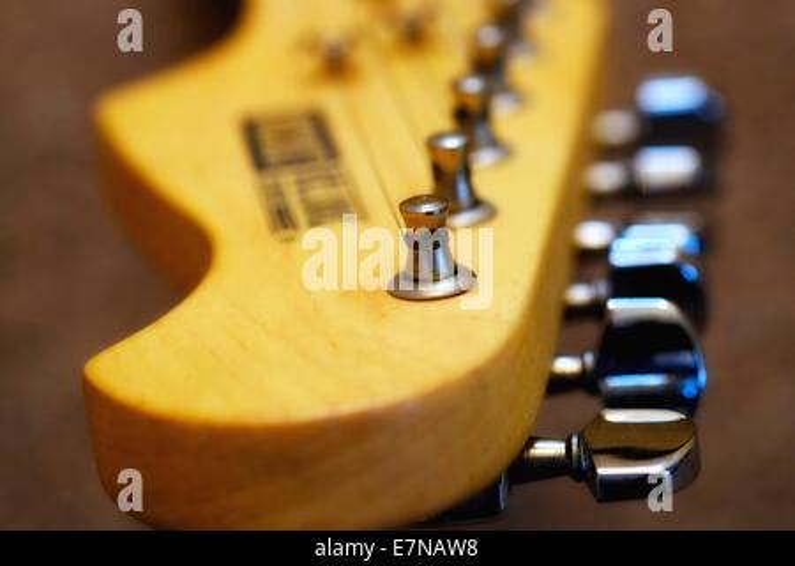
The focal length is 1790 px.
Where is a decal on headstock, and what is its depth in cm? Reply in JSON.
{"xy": [299, 172], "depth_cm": 29.5}
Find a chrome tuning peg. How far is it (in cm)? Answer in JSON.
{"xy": [596, 462], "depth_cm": 23.2}
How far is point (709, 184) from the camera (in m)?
0.320
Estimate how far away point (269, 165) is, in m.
0.300
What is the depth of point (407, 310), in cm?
23.8
